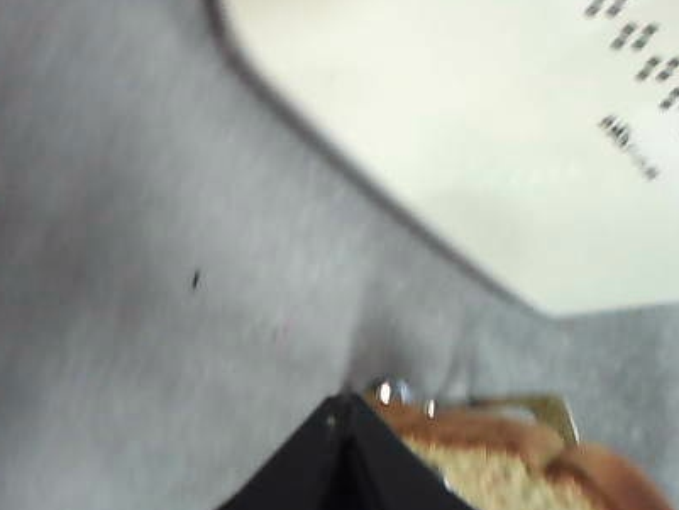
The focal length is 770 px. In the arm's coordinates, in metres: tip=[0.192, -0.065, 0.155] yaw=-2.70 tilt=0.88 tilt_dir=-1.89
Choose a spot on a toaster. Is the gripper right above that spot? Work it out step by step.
Toaster: pixel (532, 80)
Going straight down, the gripper lands at: (37, 452)
Error right in the picture ≈ 0.107 m
Error up in the picture ≈ 0.112 m
Picture right, in the arm's axes = (cos(yaw), sin(yaw)) = (cos(-2.70), sin(-2.70)) = (-0.904, -0.427)
Picture up, in the arm's axes = (-sin(yaw), cos(yaw)) = (0.427, -0.904)
Move = error right × picture right + error up × picture up = 0.107 × (-0.904, -0.427) + 0.112 × (0.427, -0.904) = (-0.049, -0.147) m
Goal = tip + move = (0.192, -0.065) + (-0.049, -0.147) = (0.143, -0.212) m
Distance to move = √((-0.049)² + (-0.147)²) = 0.155 m
Lined up (within 0.02 m)? 0.155 ≥ 0.02, so no
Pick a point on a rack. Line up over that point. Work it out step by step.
Rack: pixel (551, 410)
Going straight down, the gripper lands at: (37, 452)
Error right in the picture ≈ 0.184 m
Error up in the picture ≈ 0.014 m
Picture right, in the arm's axes = (cos(yaw), sin(yaw)) = (cos(-2.70), sin(-2.70)) = (-0.904, -0.427)
Picture up, in the arm's axes = (-sin(yaw), cos(yaw)) = (0.427, -0.904)
Move = error right × picture right + error up × picture up = 0.184 × (-0.904, -0.427) + 0.014 × (0.427, -0.904) = (-0.160, -0.091) m
Goal = tip + move = (0.192, -0.065) + (-0.160, -0.091) = (0.032, -0.156) m
Distance to move = √((-0.160)² + (-0.091)²) = 0.184 m
Already lined up (within 0.02 m)? 0.184 ≥ 0.02, so no
